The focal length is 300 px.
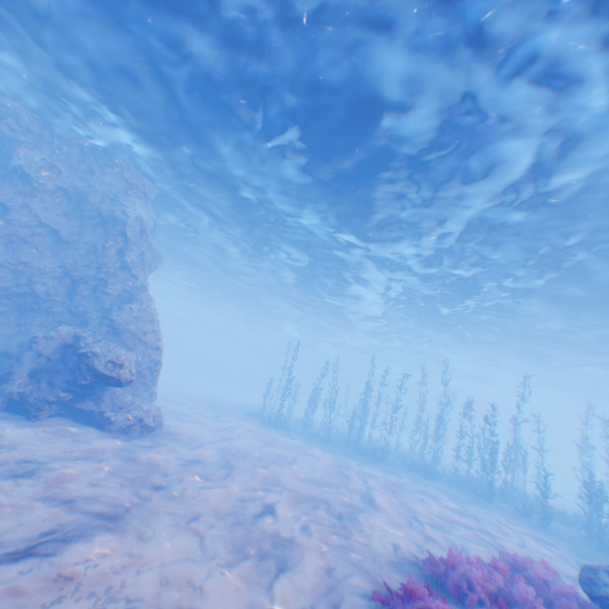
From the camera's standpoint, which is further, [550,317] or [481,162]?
[550,317]

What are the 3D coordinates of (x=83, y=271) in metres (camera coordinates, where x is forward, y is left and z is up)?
(14.58, 10.59, 1.57)

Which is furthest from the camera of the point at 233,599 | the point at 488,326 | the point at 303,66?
the point at 488,326

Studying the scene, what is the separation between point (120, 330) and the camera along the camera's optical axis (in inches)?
583

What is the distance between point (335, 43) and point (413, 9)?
2169 millimetres

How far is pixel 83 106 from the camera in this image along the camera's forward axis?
1390cm

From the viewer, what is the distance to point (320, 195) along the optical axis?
15.5 meters

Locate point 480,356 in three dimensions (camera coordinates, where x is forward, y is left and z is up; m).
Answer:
(36.69, -21.15, -6.25)

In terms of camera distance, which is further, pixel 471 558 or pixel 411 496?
pixel 411 496

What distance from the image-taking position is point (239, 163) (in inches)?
583

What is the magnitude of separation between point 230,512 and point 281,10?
13.2 m

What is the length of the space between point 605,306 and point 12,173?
32.6m

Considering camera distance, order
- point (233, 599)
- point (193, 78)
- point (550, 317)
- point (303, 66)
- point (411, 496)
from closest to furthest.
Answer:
point (233, 599)
point (303, 66)
point (193, 78)
point (411, 496)
point (550, 317)

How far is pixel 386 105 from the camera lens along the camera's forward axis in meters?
10.1

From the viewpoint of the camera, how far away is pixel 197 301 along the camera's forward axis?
50.8 meters

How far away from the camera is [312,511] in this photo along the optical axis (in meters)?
8.98

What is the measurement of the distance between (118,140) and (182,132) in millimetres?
4385

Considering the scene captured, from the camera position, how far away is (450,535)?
1027 centimetres

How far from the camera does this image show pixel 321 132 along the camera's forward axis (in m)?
11.8

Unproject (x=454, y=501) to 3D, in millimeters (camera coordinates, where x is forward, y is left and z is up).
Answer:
(15500, -7629, -10051)

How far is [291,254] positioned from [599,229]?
55.6ft

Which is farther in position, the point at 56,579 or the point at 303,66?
the point at 303,66

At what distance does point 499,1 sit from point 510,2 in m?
0.25
